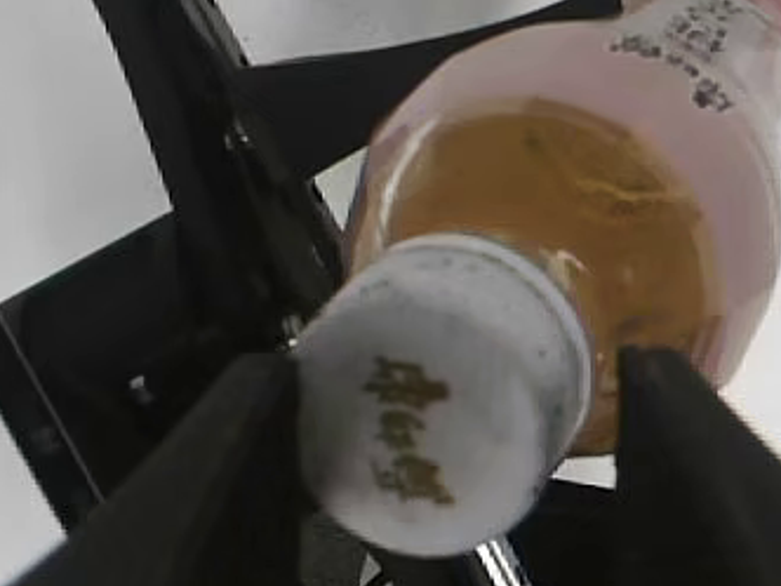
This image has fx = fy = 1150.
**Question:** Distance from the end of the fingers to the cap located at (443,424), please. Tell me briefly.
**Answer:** The gap from the gripper tips to the cap located at (443,424) is around 1.7 centimetres.

